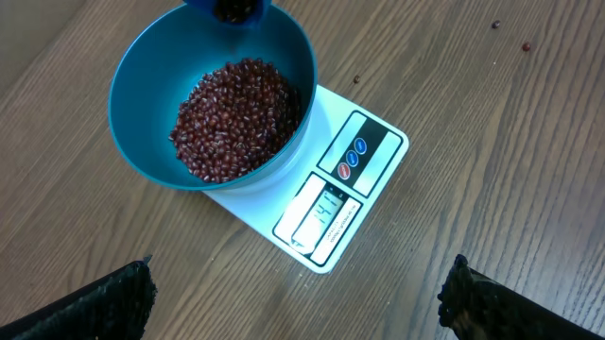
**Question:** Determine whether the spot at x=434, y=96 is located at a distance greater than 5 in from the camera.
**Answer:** yes

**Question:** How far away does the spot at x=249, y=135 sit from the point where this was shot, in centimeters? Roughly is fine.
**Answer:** approximately 27 cm

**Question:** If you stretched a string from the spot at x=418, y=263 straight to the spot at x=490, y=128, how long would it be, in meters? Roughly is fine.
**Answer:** approximately 0.15 m

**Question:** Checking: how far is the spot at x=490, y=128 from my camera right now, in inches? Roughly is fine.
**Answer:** approximately 11 in

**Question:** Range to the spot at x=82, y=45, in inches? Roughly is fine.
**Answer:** approximately 16 in

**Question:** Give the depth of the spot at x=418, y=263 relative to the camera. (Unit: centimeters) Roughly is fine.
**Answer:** approximately 27 cm

